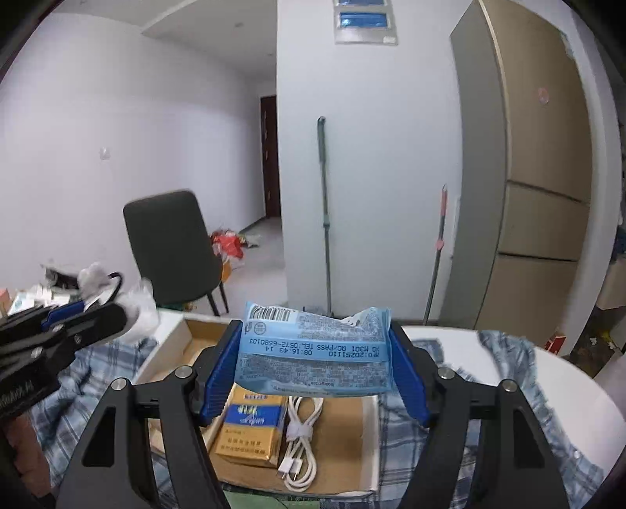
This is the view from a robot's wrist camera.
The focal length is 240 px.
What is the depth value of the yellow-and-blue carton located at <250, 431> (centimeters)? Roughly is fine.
17 centimeters

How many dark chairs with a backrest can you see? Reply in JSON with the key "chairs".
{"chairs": 1}

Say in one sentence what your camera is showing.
My gripper is holding a light blue packet above an open box on a table, in a white-walled room with a dark chair and a tall cabinet or fridge.

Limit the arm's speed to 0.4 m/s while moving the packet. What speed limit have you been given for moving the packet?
0.4 m/s

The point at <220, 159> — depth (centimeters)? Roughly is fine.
259 centimeters

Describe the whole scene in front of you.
A light blue packet is held between the blue-padded fingers of my gripper, over an open box holding a yellow-and-blue carton and a coiled white cable. The box sits on a white table partly covered by a blue-grey checked cloth. Behind it are a dark chair, white walls, two long poles leaning on the wall and a tall beige and grey cabinet or fridge.

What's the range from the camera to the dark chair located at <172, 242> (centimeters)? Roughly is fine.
88 centimeters

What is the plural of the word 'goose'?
The plural of 'goose' is 'geese'.

